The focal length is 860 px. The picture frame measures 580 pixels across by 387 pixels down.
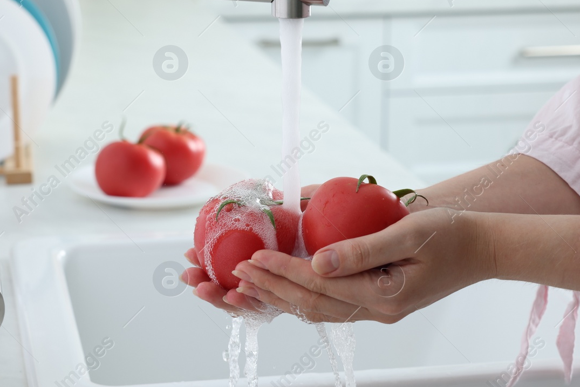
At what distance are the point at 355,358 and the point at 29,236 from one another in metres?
0.43

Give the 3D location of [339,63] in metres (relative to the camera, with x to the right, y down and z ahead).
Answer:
(0.16, -0.42, 2.74)

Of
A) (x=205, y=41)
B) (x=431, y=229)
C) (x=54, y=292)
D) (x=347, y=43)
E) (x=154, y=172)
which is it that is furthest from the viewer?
(x=347, y=43)

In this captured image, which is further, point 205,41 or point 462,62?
point 462,62

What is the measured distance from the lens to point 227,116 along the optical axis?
1.57 metres

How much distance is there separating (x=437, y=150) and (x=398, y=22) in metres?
0.45

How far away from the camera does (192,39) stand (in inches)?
83.9

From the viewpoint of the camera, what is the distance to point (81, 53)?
6.64 ft

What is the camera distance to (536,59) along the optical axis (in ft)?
9.22

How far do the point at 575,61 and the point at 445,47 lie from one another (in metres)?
0.46

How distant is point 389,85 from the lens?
276 centimetres

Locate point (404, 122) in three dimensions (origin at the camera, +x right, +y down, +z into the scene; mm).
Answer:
(375, -231, 2793)

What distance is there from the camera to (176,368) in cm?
102

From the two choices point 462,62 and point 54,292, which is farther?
point 462,62

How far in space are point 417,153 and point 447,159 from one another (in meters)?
0.12

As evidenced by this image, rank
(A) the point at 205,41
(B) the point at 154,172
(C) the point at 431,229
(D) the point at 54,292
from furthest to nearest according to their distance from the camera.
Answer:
(A) the point at 205,41, (B) the point at 154,172, (D) the point at 54,292, (C) the point at 431,229

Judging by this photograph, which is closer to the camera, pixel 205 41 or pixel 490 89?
pixel 205 41

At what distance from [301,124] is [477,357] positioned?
626mm

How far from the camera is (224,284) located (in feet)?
2.19

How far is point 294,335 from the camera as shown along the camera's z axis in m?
1.04

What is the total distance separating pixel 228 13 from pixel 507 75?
3.07ft

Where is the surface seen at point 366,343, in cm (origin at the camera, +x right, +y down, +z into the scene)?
(9, 18, 104)

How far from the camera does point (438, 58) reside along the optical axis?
9.01 ft
